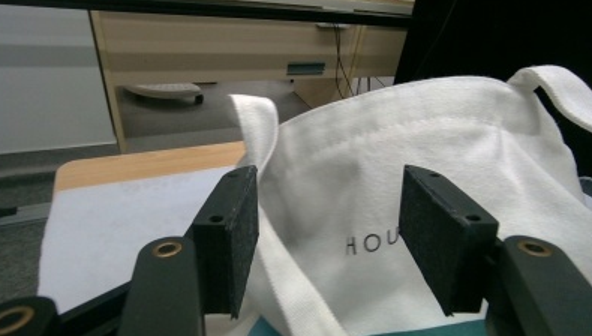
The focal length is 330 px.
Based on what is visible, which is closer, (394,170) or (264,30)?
(394,170)

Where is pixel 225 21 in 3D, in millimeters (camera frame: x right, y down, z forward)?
(-296, -613, 1370)

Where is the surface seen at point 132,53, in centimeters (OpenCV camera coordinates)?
(-64.5, -45.3, 128.6)

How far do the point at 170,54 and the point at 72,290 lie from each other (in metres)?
1.243

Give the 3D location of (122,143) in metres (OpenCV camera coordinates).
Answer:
(-0.774, -0.110, 1.446)

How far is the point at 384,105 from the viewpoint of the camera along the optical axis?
0.180 m

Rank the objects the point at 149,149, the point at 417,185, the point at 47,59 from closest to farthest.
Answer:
the point at 417,185 < the point at 47,59 < the point at 149,149

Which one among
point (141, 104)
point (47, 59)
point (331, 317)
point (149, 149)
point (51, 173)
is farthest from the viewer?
point (141, 104)

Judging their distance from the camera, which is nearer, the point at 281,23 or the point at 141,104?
the point at 281,23

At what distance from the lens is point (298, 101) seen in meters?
2.226

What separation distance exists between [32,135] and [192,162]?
114.1 cm

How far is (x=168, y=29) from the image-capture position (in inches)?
50.95

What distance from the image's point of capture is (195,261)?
0.064 m

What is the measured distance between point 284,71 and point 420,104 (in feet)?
4.953

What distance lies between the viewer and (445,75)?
154.2 cm

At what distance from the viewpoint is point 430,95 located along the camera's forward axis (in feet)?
0.590

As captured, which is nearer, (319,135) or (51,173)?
(319,135)

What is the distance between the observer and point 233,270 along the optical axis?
0.239 ft

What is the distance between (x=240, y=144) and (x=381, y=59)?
1462mm

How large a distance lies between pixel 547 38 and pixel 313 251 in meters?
1.484

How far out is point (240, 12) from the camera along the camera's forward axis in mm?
1058

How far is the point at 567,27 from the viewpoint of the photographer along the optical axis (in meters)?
1.158

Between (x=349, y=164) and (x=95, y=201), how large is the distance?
0.351m
